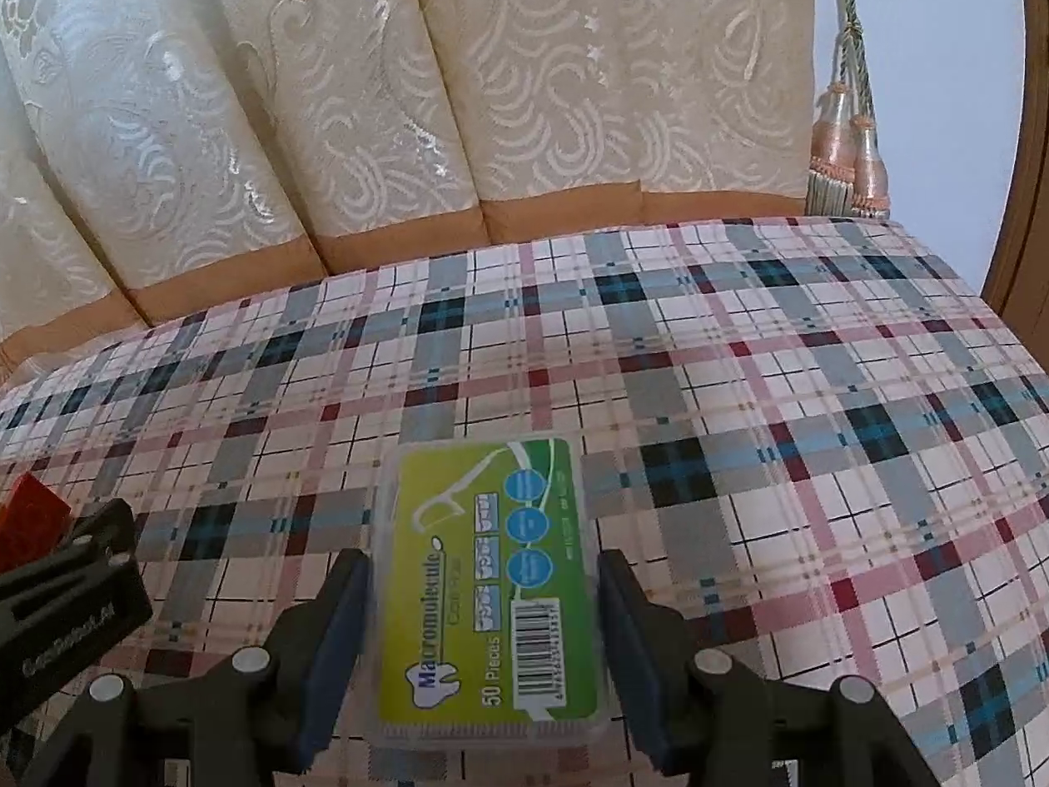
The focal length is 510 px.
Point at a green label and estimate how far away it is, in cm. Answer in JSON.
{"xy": [488, 616], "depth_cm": 9.9}
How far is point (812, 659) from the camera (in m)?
0.104
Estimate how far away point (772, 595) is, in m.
0.120
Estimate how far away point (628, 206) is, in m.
0.253
